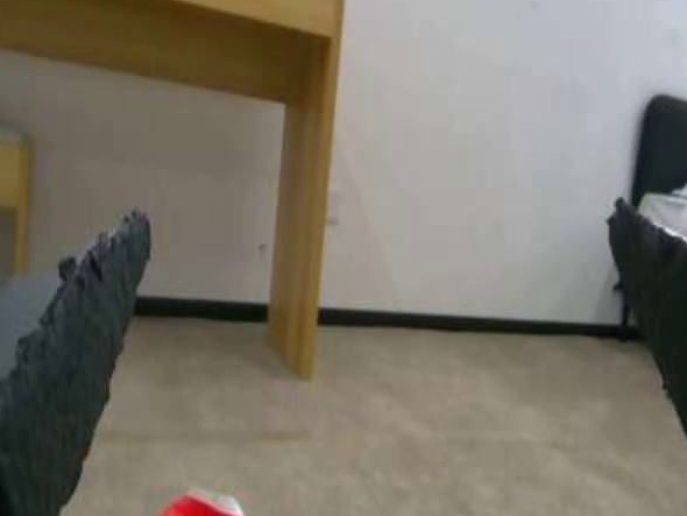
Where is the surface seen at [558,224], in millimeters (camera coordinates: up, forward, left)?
(105, 2310, -879)

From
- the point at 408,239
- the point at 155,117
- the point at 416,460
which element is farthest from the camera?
the point at 408,239

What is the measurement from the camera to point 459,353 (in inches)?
75.95

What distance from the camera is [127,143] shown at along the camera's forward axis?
1.727 meters

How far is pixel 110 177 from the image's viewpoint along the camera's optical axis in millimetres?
1718

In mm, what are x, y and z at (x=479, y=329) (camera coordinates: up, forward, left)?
(-208, 2228, -533)

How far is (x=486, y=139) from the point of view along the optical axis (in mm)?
2148

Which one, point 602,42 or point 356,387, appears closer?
point 356,387

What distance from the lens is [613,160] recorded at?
237.1 centimetres

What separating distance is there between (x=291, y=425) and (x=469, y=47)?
1.332 m

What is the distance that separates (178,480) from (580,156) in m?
1.922

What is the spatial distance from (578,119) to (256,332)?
56.97 inches

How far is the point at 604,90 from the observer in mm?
2310

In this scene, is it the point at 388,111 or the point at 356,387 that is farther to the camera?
the point at 388,111

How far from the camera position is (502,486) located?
1.145 m

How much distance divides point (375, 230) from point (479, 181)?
446 millimetres

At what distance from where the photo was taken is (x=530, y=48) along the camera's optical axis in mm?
2166

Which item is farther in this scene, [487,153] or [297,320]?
[487,153]

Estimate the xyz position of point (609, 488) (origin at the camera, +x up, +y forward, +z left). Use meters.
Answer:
(-0.365, 1.206, -0.563)

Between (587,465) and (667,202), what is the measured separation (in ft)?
4.623

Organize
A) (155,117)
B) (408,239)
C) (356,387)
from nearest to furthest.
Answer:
(356,387)
(155,117)
(408,239)

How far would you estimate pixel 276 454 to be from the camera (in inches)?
44.10

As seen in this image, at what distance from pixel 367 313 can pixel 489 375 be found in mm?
479
